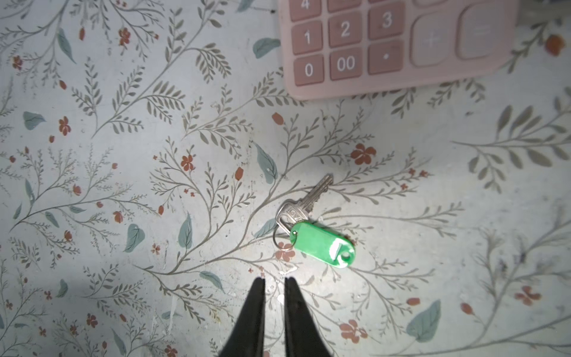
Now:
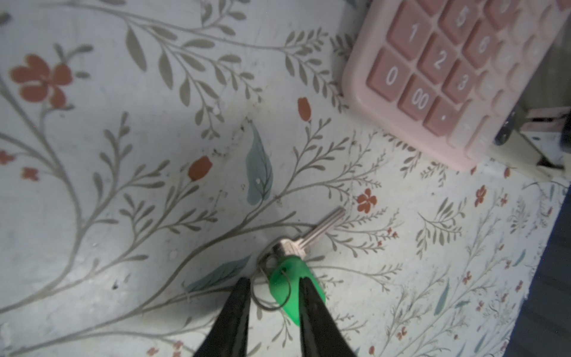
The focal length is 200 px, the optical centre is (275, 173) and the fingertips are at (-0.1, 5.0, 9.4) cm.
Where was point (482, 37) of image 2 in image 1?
out of view
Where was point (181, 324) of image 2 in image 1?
[259, 256]
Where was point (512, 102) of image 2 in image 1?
out of view
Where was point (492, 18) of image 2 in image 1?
out of view
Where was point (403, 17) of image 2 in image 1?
[296, 36]
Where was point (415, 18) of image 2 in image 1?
[304, 29]
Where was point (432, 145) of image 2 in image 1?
[401, 79]
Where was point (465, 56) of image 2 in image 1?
[374, 2]
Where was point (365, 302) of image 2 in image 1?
[418, 248]
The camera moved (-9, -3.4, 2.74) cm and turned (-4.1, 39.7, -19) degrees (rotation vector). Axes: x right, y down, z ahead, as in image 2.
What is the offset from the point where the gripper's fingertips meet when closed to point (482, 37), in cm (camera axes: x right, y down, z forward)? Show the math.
In image 1: out of view, so can't triangulate
Depth ≈ 9.4 cm
Right of the camera ≈ 9.8 cm
Down from the camera ≈ -6.0 cm
From the fingertips = (right, down, depth) - fingertips = (9.8, -6.0, 9.4) - (-0.1, 5.0, 9.4) = (9.9, -11.0, 0.0) cm
Between the fingers? no
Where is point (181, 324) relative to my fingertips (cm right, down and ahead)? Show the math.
In image 1: (259, 256)
Lens distortion: small
With the camera's turn undone = (259, 256) rotated by (4.1, -39.7, 19) degrees = (44, 229)
Shift in x = 44 - 181 = -137 px
Pixels from centre = 44 - 275 = -231 px
Depth = (focal length · move right - pixels from centre · move ahead) / shift = (200 · (-9) - (-231) · 2.74) / (-137) = (-1800 - (-632.94)) / (-137) = -1167.06 / (-137) = 8.5 cm
Right of the camera ≈ -4.0 cm
Down from the camera ≈ 6.0 cm
From the fingertips = (right, down, depth) - fingertips = (-4.0, 6.0, 8.5) - (-0.1, 5.0, 9.4) = (-3.9, 1.0, -0.9) cm
Between the fingers? maybe
